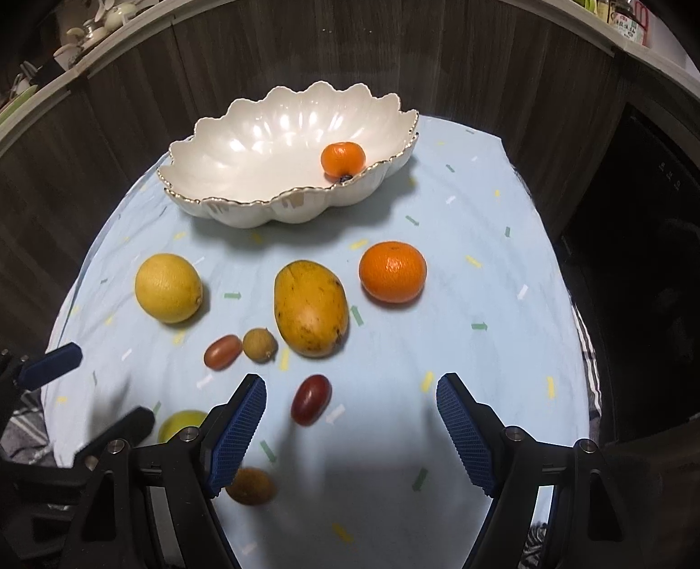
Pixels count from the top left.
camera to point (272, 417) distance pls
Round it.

16 cm

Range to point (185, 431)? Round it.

7 cm

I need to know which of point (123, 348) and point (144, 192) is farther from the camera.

point (144, 192)

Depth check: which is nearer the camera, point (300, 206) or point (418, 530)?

point (418, 530)

